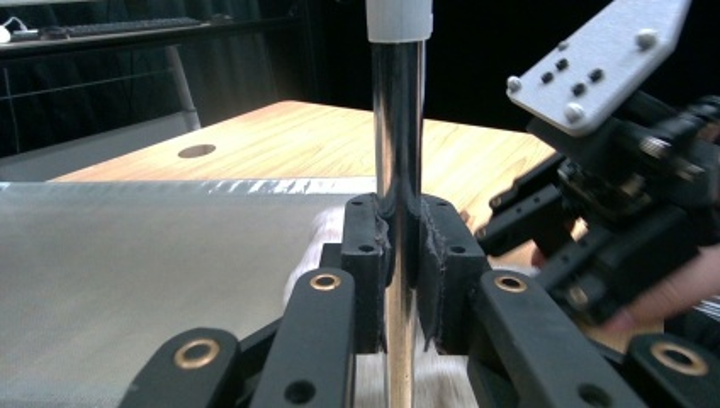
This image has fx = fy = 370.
Point [641, 21] and point [26, 90] differ in depth, and the closer of them is point [641, 21].
The distance between the lens and point [155, 376] is 5 cm.
Looking through the camera, point [505, 313] is about 6 cm away.
Point [316, 33] lies at a distance from point [155, 376] of about 151 cm.
